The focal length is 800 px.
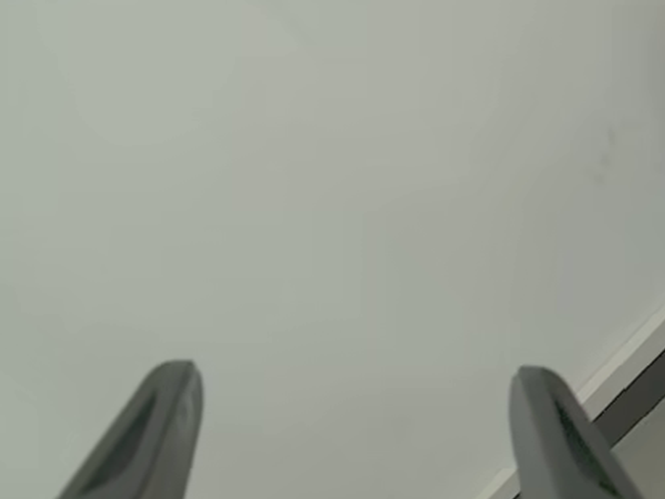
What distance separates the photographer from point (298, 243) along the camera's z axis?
609 millimetres

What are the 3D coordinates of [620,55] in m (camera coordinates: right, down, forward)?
(0.202, -0.136, 0.558)

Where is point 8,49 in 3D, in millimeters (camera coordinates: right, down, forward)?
(-213, -130, 536)

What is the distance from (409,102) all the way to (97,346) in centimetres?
31.6

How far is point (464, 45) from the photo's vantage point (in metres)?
0.551

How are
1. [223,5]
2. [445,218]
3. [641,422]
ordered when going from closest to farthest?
1. [223,5]
2. [445,218]
3. [641,422]

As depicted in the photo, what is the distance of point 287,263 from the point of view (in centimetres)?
61.6

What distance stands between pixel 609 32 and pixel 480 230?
16.7 cm

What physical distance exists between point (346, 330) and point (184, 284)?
136 millimetres

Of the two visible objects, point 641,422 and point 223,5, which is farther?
point 641,422

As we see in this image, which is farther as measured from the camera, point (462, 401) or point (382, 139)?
point (462, 401)

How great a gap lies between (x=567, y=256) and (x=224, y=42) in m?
0.309

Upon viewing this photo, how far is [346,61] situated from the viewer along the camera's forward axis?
0.552 meters

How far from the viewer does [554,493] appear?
82 millimetres

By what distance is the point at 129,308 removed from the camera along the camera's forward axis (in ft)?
2.056

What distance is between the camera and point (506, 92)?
56.6 centimetres

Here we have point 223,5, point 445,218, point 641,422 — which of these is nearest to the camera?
point 223,5

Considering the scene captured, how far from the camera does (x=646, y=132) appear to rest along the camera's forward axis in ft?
1.920

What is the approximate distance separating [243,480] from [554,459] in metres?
0.663

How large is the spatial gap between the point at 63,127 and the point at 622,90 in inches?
15.58

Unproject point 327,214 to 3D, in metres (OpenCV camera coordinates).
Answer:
(-0.005, -0.026, 0.601)

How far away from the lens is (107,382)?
2.149ft

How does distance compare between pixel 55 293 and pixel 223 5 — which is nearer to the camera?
pixel 223 5
